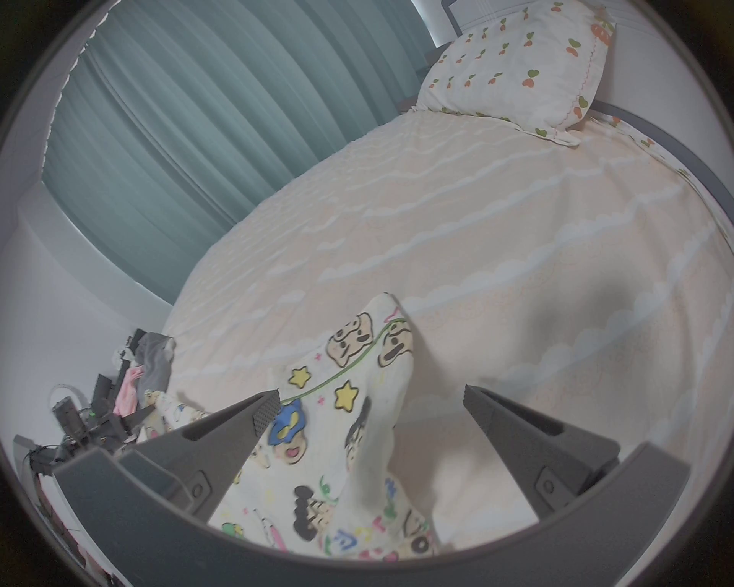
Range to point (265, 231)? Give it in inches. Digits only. 20.9
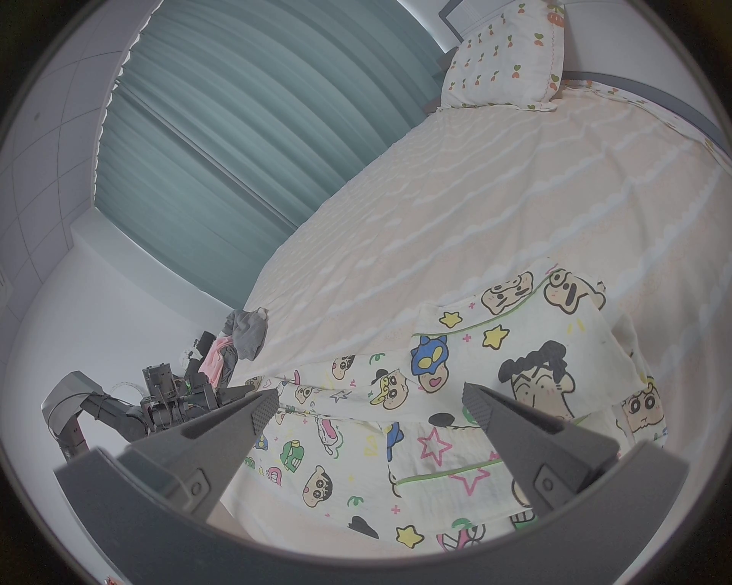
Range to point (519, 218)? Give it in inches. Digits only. 7.4
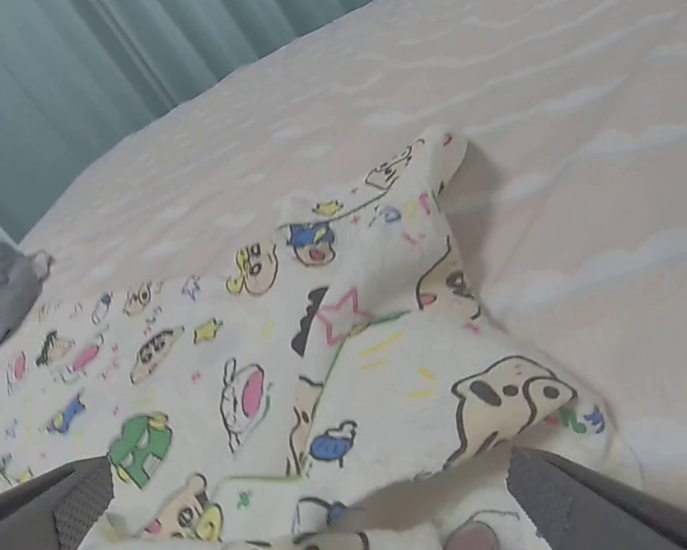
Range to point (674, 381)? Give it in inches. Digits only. 5.0
